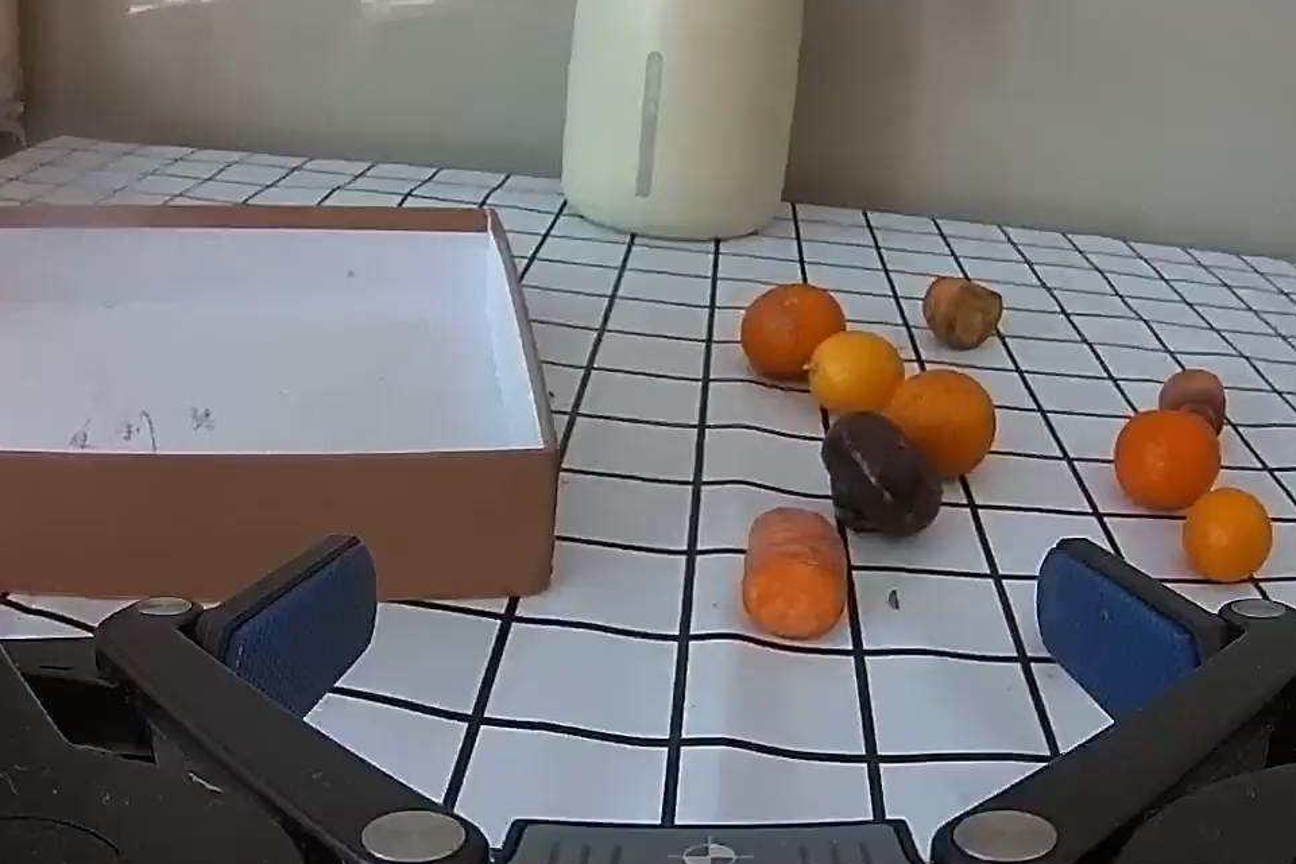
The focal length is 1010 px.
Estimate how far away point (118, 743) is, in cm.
7.8
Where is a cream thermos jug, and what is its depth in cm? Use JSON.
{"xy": [684, 62], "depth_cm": 52.8}
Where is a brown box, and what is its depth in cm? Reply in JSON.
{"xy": [115, 403], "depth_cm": 32.1}
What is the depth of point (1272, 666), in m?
0.077
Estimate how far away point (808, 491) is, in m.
0.336
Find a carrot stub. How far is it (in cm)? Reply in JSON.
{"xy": [796, 554], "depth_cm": 25.8}
